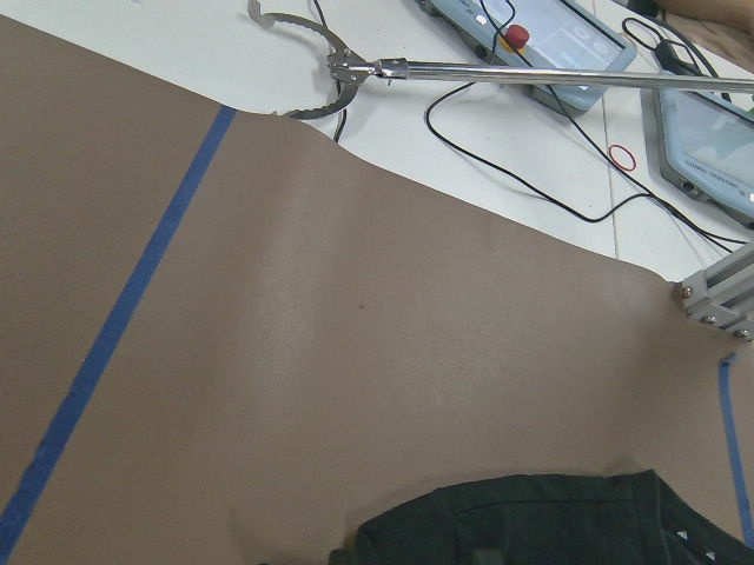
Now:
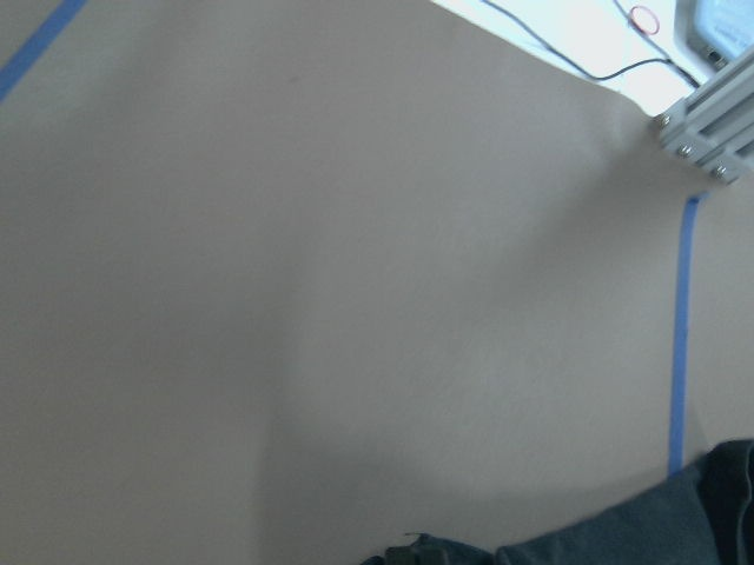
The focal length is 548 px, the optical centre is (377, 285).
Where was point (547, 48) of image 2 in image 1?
[545, 198]
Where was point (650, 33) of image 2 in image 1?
[629, 170]
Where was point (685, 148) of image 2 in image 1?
[710, 317]
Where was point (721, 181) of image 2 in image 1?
[743, 340]
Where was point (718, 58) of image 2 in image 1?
[691, 187]
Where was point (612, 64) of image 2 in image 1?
[603, 205]
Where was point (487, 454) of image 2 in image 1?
out of view
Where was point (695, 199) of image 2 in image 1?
[726, 362]
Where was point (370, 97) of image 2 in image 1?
[432, 310]
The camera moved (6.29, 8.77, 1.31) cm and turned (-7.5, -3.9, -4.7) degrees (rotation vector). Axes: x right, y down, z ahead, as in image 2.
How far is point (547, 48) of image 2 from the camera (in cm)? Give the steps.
In image 1: (545, 198)
Lens distortion: small
With the camera's turn undone = (545, 198) rotated by (7.5, 3.9, 4.7) degrees = (602, 136)
Parallax in y = 136 - 48 = 88 px
Pixels from centre = 136 - 285 = -149 px
Depth = (focal length * move down - pixels from centre * move ahead) / parallax = (548 * 8.77 - (-149) * 1.31) / 88 = (4805.96 - (-195.19)) / 88 = 5001.15 / 88 = 56.8 cm
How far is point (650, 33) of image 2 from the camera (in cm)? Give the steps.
In image 1: (629, 170)
Lens distortion: small
With the camera's turn undone = (629, 170) rotated by (7.5, 3.9, 4.7) degrees = (698, 111)
Parallax in y = 111 - 33 = 78 px
Pixels from centre = 111 - 285 = -174 px
Depth = (focal length * move down - pixels from centre * move ahead) / parallax = (548 * 8.77 - (-174) * 1.31) / 78 = (4805.96 - (-227.94)) / 78 = 5033.9 / 78 = 64.5 cm
